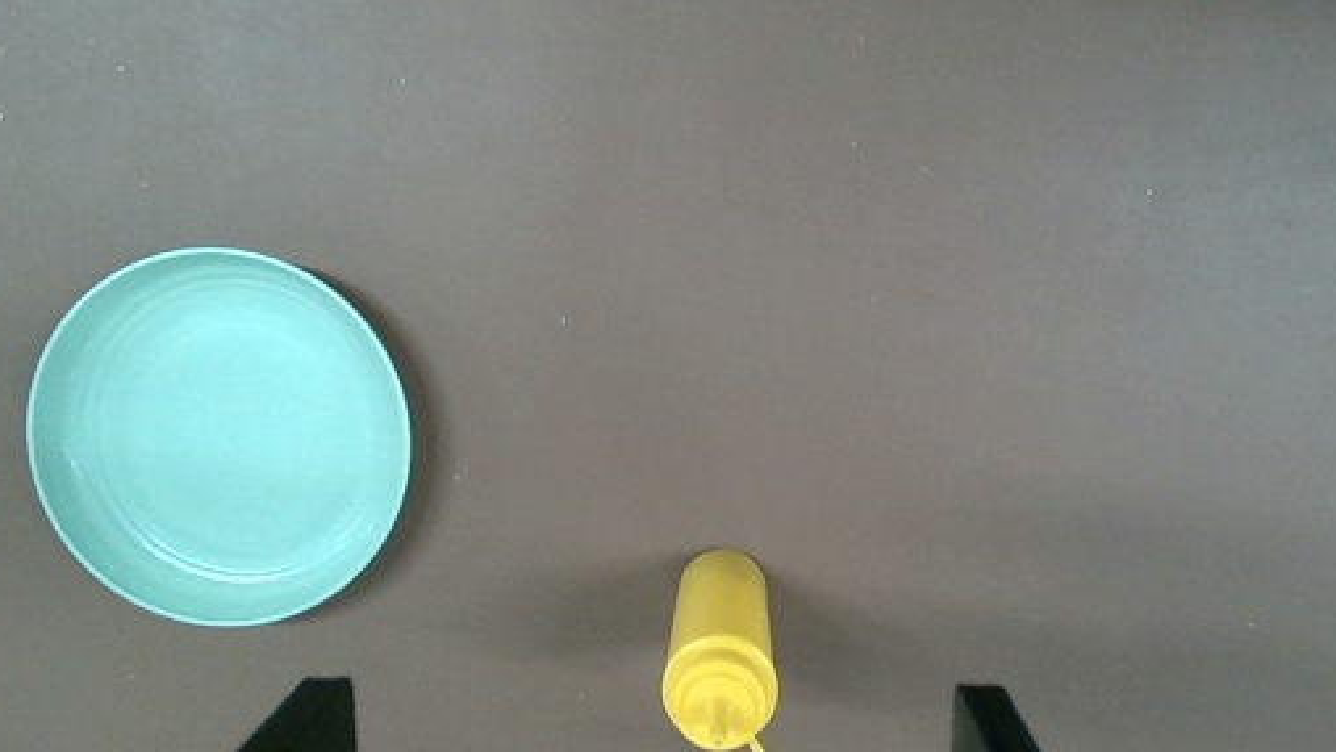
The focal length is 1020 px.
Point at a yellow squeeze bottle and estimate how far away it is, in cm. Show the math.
Position in the image: (719, 687)
Endpoints: (677, 727), (777, 695)
Apparent size = sqrt((777 - 677)^2 + (727 - 695)^2) = 105 px
True size ≈ 4.3 cm
Depth = focal length * true size / apparent size = 1020 * 4.3 / 105 = 41.8 cm
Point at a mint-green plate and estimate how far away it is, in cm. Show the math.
Position in the image: (216, 411)
Endpoints: (27, 436), (408, 436)
Apparent size = 408 - 27 = 381 px
True size ≈ 19.7 cm
Depth = focal length * true size / apparent size = 1020 * 19.7 / 381 = 52.7 cm
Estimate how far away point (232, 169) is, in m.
0.535
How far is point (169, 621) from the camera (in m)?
0.556
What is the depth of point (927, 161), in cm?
53.4
